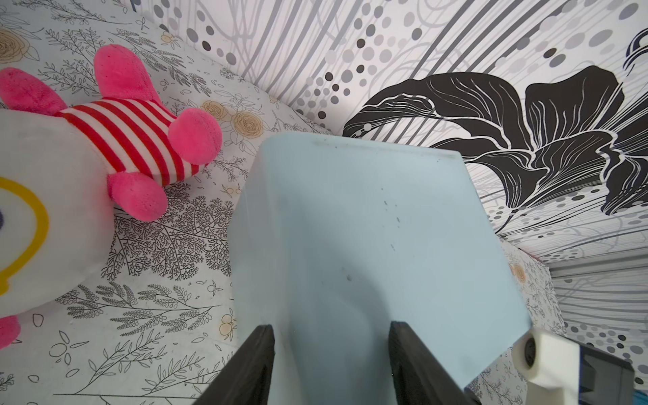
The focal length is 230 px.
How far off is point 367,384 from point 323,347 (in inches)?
0.87

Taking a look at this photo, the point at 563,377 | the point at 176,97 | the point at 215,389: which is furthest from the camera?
the point at 176,97

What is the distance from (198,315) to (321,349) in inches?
6.71

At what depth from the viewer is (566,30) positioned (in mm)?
233

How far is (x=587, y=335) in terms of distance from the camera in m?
0.530

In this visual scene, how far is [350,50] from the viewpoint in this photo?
27.7cm

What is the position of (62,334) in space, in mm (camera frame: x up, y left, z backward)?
(-87, 189, -162)

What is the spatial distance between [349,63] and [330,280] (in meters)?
0.278

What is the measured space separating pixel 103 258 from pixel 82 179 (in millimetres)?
51

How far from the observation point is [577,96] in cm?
28.3

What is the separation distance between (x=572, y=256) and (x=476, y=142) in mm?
496

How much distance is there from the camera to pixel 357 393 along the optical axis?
0.272 ft

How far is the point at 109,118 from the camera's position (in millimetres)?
164

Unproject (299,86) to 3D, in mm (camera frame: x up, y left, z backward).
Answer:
(155, 40, -323)

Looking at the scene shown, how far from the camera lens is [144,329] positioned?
0.183 meters

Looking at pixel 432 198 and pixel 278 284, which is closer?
pixel 278 284

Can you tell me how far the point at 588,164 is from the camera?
36.2cm

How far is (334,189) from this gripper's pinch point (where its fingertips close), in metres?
0.060

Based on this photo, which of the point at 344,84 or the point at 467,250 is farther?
the point at 344,84

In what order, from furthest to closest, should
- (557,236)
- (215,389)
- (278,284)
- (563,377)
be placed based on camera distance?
(557,236) → (563,377) → (278,284) → (215,389)

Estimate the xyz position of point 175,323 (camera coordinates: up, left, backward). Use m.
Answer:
(-0.095, 0.130, -0.193)

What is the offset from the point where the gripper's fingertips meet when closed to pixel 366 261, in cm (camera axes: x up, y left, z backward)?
(2.6, -1.8, -1.0)

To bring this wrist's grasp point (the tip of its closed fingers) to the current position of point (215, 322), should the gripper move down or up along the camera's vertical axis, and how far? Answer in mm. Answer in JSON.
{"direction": "down", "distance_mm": 51}

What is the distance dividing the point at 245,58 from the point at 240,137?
0.342ft

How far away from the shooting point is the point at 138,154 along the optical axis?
6.65 inches

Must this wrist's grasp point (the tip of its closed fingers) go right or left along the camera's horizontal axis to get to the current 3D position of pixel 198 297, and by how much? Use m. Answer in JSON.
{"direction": "left", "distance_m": 0.118}

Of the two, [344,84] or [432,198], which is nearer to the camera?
[432,198]
